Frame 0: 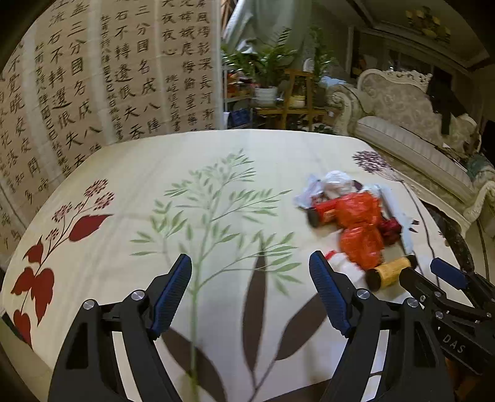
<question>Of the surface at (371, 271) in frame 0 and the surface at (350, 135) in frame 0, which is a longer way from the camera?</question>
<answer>the surface at (350, 135) in frame 0</answer>
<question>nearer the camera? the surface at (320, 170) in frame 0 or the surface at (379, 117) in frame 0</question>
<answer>the surface at (320, 170) in frame 0</answer>
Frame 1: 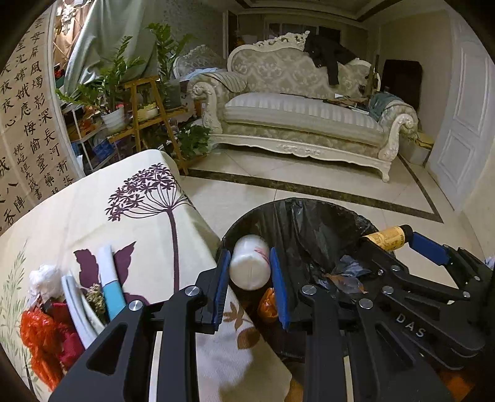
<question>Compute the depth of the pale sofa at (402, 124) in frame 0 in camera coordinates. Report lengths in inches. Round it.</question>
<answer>approximately 53 in</answer>
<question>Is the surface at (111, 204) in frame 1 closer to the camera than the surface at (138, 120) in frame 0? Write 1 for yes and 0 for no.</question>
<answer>1</answer>
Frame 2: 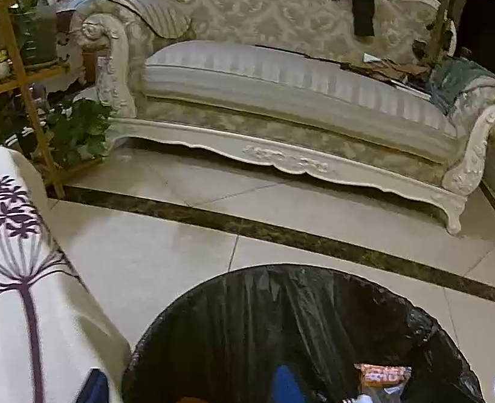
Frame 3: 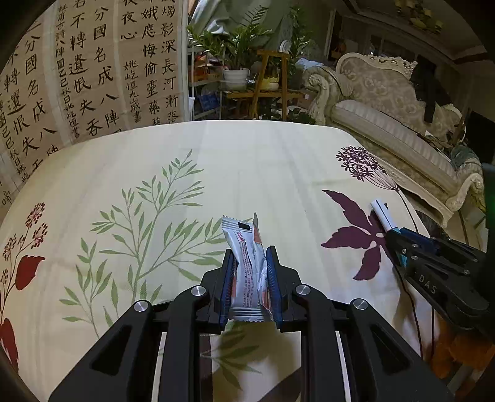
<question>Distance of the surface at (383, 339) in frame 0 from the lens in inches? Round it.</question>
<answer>approximately 4 in</answer>
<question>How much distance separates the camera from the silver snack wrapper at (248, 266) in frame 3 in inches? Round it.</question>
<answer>approximately 4 in</answer>
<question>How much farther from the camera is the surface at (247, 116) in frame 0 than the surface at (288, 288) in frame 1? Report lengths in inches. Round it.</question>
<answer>52 in</answer>
